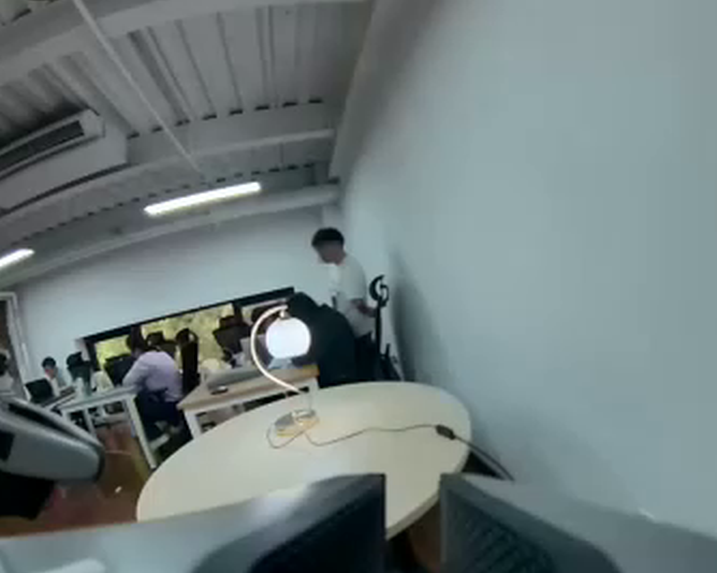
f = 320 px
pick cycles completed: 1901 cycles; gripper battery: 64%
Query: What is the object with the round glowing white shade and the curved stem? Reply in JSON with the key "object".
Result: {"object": "table lamp"}
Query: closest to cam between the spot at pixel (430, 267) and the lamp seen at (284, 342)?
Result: The lamp seen at (284, 342)
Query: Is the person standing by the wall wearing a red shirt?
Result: No, the person standing by the wall is wearing a white shirt.
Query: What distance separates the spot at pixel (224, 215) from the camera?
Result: 424 centimeters
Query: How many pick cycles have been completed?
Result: 1901 cycles
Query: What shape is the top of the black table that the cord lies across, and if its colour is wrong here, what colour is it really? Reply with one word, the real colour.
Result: Cream
